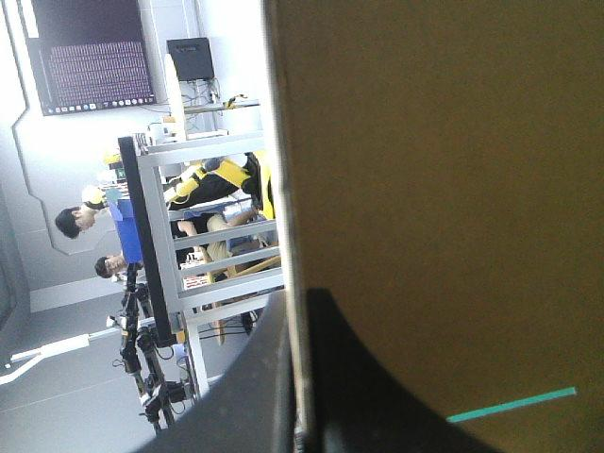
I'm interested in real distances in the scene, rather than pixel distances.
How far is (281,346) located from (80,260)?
547.5cm

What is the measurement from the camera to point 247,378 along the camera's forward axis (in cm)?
7.8

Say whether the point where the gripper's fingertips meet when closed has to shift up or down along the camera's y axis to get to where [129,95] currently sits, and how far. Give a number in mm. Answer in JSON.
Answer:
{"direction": "up", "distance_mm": 1170}

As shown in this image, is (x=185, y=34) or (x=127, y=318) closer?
(x=127, y=318)

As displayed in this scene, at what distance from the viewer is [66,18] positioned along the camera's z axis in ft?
15.175

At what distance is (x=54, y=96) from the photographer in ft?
15.471

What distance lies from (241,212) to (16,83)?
8.847 ft

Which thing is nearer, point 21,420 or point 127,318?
point 127,318

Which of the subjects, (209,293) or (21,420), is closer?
(209,293)

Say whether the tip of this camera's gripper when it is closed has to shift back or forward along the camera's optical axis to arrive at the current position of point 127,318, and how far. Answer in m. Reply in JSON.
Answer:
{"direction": "forward", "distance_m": 1.770}

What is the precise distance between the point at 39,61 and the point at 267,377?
17.659 ft

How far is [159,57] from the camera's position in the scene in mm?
5001

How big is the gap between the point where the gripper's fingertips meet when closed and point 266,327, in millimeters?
26

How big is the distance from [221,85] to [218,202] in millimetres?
1757

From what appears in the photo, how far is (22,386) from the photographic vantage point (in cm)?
365.7

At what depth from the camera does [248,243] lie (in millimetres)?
3748

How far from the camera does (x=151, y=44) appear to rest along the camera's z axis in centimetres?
494.8

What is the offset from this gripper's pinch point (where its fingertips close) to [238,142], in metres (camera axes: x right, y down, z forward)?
(-0.256, -0.293, 1.859)

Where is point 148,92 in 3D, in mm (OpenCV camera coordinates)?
(-1599, -1193, 5014)

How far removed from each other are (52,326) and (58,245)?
0.846m

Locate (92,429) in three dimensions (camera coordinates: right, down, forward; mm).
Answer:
(-1357, 1500, 3118)

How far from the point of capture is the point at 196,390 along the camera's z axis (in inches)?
78.49

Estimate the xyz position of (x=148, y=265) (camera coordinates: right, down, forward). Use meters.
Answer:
(-0.548, 0.229, 1.717)

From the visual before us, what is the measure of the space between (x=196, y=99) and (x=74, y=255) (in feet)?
6.950

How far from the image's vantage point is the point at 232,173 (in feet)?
11.123

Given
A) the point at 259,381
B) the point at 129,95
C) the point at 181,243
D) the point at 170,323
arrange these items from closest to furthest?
the point at 259,381
the point at 170,323
the point at 181,243
the point at 129,95

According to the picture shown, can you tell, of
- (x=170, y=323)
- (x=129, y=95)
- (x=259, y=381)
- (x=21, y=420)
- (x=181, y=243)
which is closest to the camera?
(x=259, y=381)
